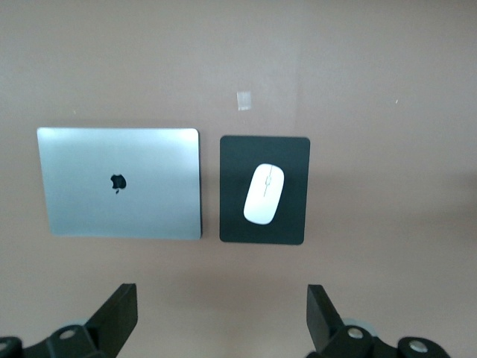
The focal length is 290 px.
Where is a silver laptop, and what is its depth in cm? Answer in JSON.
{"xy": [116, 182], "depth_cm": 54.8}
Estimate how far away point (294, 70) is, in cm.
49.5
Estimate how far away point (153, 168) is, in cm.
53.8
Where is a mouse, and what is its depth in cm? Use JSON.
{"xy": [264, 194], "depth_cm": 52.8}
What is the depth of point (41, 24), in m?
0.501
